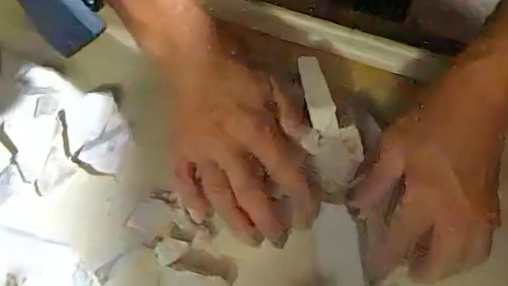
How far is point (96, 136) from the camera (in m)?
0.390
